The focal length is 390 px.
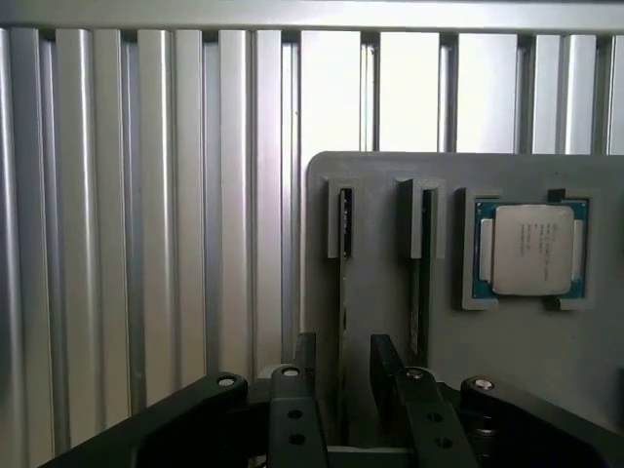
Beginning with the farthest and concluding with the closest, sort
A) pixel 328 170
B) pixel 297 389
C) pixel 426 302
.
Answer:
pixel 328 170, pixel 426 302, pixel 297 389

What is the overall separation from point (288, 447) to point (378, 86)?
0.566ft

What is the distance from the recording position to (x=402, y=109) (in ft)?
0.64

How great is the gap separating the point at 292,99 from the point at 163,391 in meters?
0.16

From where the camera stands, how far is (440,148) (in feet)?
0.64

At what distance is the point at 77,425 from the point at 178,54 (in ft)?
0.65

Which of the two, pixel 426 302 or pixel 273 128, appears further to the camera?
pixel 273 128

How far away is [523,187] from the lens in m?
0.19

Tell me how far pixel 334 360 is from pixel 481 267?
84mm

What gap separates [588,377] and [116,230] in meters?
0.25

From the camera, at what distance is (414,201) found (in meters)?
0.17

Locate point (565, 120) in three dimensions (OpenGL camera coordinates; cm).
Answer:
(13.1, 6.1, -19.5)

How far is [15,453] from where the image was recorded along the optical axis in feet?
0.65

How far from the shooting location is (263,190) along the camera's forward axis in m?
0.20

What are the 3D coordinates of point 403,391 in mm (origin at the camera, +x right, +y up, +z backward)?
(24, -39, -98)

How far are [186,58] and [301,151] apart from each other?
0.242 ft

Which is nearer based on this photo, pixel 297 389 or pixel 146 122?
pixel 297 389

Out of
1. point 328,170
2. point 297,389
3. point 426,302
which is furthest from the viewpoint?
point 328,170

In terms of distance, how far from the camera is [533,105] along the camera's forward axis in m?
0.20

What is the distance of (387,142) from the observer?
19.4cm

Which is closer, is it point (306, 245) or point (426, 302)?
point (426, 302)

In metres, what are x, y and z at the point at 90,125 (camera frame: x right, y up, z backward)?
(-0.112, 0.057, -0.192)

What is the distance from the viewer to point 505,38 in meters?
0.19
